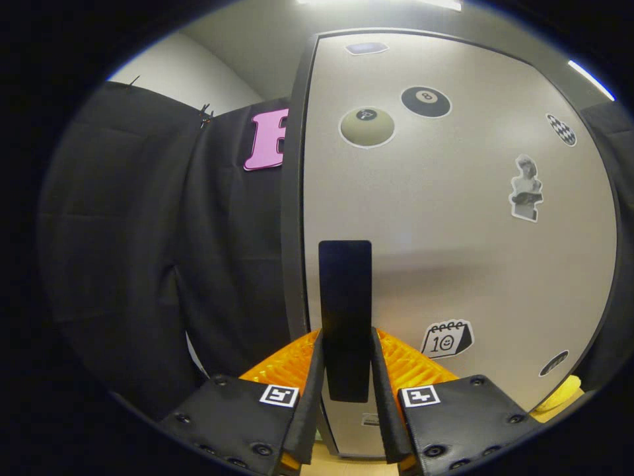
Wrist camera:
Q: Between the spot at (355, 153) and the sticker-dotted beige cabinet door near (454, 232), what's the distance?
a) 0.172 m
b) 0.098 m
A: b
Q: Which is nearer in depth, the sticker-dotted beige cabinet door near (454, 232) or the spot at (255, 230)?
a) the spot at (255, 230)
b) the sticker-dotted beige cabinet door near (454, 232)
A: b
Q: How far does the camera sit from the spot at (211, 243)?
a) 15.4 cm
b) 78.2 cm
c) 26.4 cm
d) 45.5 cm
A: b
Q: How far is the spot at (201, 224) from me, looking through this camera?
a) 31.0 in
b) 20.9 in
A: a
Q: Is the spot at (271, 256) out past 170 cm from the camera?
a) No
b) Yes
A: a
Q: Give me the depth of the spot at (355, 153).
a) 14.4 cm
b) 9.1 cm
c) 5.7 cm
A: a
